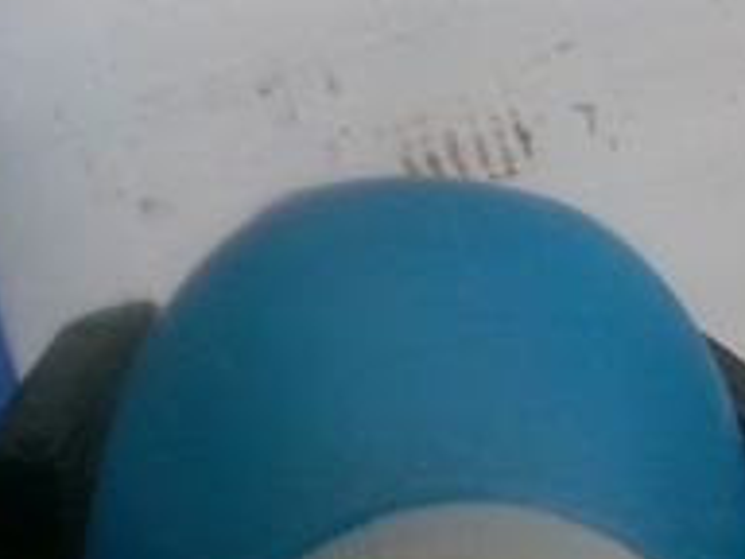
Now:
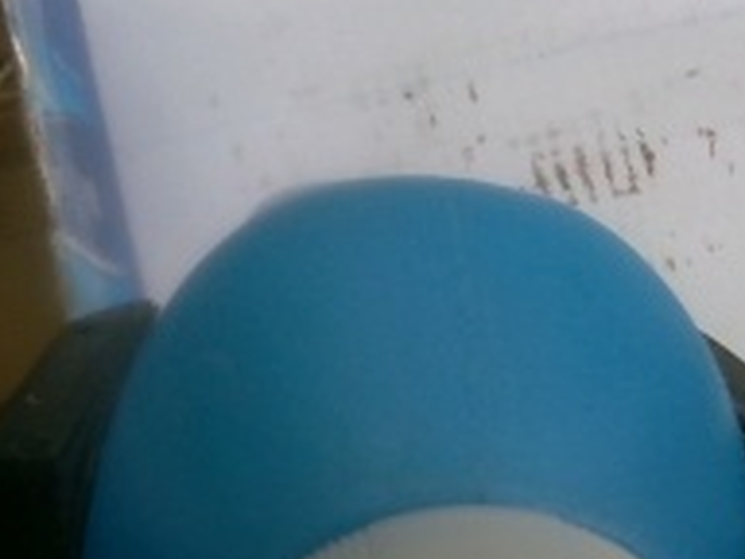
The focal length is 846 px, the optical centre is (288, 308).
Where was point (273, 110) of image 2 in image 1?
[122, 117]
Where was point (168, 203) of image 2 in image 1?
[20, 222]
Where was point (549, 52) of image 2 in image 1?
[409, 35]
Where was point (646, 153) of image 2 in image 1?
[521, 134]
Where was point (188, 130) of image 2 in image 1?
[34, 144]
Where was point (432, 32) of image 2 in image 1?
[284, 24]
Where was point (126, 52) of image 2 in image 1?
out of view
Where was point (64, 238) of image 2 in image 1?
out of view
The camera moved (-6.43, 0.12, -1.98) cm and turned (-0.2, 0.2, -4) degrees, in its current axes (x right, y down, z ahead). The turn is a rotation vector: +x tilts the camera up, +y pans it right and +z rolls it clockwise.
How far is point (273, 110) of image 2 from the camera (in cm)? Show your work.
Same point in image 1: (122, 117)
Lens distortion: small
With the camera's turn undone = (122, 117) rotated by (0.2, -0.2, 4) degrees = (133, 103)
Shift in x = 133 - 273 = -140 px
Pixels from centre = 133 - 288 = -155 px
Depth = (focal length · move right - pixels from centre · move ahead) / shift = (846 · (-6.43) - (-155) · (-1.98)) / (-140) = (-5439.78 - 306.9) / (-140) = -5746.68 / (-140) = 41.0 cm
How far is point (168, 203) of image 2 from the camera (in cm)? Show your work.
Same point in image 1: (20, 222)
Lens distortion: small
With the camera's turn undone = (20, 222) rotated by (0.2, -0.2, 4) degrees = (23, 200)
Shift in x = 23 - 168 = -145 px
Pixels from centre = 23 - 288 = -265 px
Depth = (focal length · move right - pixels from centre · move ahead) / shift = (846 · (-6.43) - (-265) · (-1.98)) / (-145) = (-5439.78 - 524.7) / (-145) = -5964.48 / (-145) = 41.1 cm
